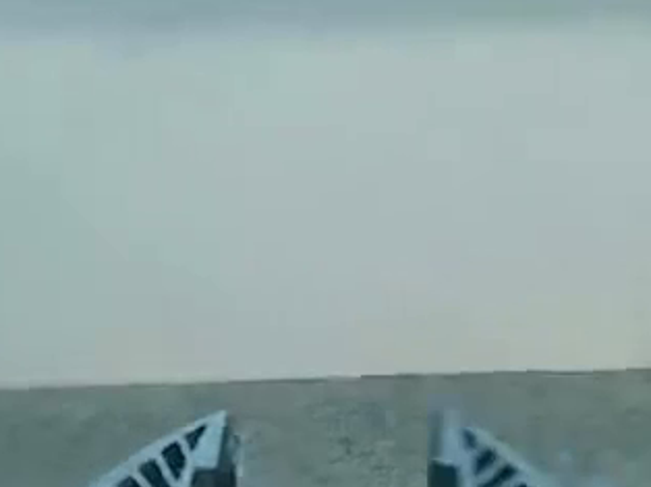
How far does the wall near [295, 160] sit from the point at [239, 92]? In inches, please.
roughly 1.8 inches

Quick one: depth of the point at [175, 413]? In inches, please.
roughly 20.0 inches

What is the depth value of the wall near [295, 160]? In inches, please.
roughly 19.3 inches

